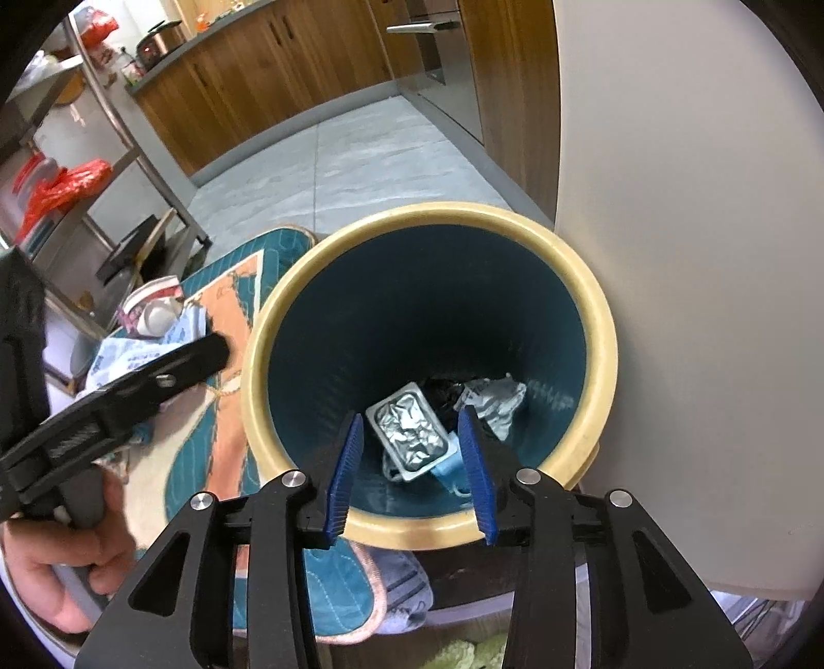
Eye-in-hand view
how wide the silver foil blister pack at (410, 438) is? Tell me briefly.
About 2.7 inches, judging by the image.
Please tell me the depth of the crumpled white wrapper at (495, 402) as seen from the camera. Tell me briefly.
13.8 inches or so.
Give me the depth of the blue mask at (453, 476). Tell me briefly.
Looks like 13.7 inches.
